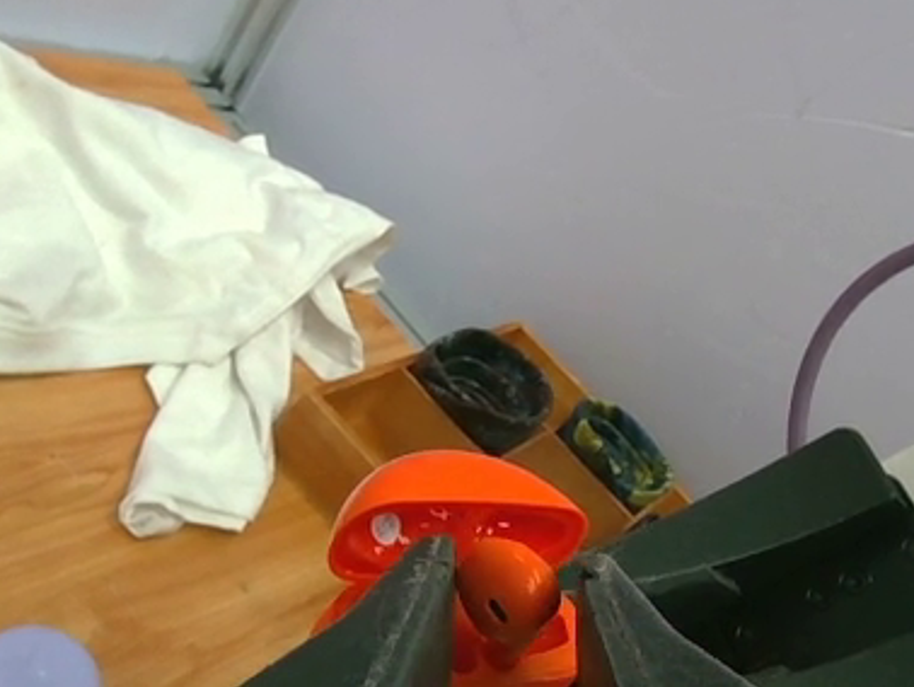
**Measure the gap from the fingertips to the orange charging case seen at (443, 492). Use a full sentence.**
The straight-line distance between the gripper tips and the orange charging case is 0.6 inches.

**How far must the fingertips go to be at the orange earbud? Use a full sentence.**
The orange earbud lies roughly 0.3 inches from the fingertips.

